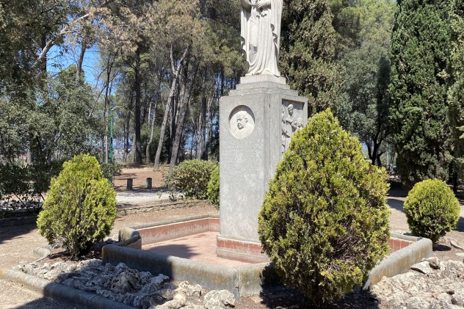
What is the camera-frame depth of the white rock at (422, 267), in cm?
579.7
